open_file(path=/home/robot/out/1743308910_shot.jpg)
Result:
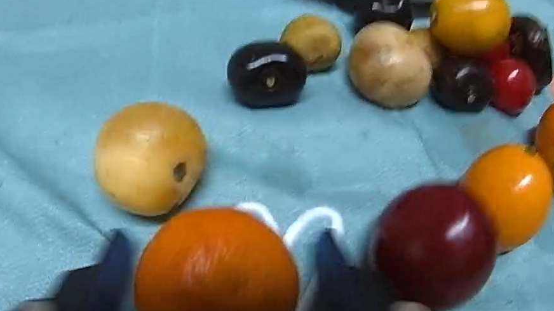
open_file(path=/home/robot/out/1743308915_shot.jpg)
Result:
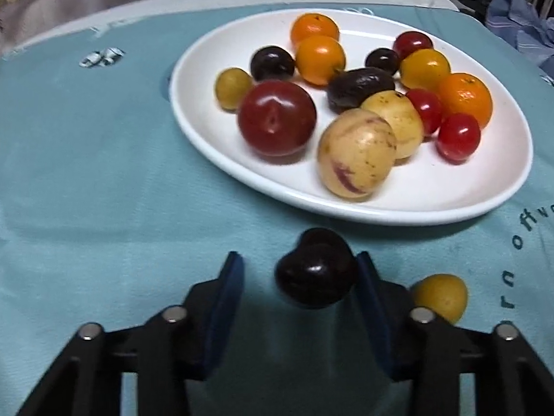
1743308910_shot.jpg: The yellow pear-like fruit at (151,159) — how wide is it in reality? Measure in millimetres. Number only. 36
